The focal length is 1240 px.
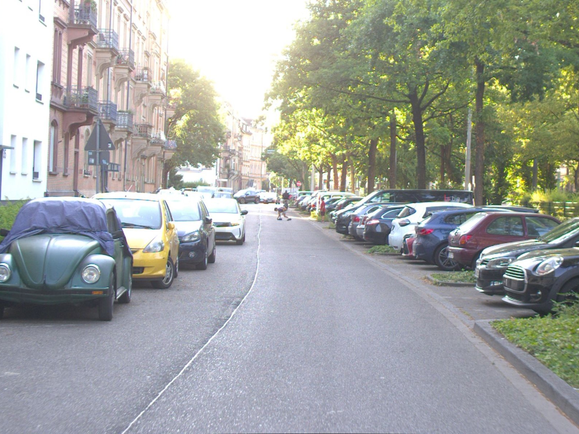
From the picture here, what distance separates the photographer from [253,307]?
57.2 feet

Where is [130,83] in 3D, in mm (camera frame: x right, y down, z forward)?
(-9387, -7812, 73217)

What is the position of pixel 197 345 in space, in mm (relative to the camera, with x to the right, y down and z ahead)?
(-959, 1337, 12952)

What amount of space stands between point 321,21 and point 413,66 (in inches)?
397

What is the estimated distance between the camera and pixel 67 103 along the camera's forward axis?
50.6 metres

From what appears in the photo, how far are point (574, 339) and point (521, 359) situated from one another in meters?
0.74

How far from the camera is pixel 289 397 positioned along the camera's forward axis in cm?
969

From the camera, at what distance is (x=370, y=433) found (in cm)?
829

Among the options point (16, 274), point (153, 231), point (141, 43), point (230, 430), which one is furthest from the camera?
point (141, 43)

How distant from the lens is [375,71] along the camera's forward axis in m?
44.0

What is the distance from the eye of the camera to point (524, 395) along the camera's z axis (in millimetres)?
9967

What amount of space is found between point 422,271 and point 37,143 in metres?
21.5

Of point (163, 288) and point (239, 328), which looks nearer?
point (239, 328)

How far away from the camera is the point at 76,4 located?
172ft

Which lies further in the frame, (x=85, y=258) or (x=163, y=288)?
(x=163, y=288)

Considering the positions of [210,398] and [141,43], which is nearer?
[210,398]

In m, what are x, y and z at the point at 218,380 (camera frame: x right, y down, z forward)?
(-0.60, 1.38, 10.54)

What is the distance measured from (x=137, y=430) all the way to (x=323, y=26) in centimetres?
4042

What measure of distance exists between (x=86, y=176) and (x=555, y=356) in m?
48.8

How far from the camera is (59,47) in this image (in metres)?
48.7

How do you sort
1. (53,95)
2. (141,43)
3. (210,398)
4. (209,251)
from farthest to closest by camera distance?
(141,43), (53,95), (209,251), (210,398)

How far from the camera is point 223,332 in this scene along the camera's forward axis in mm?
14268

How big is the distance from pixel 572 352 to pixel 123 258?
6326 millimetres
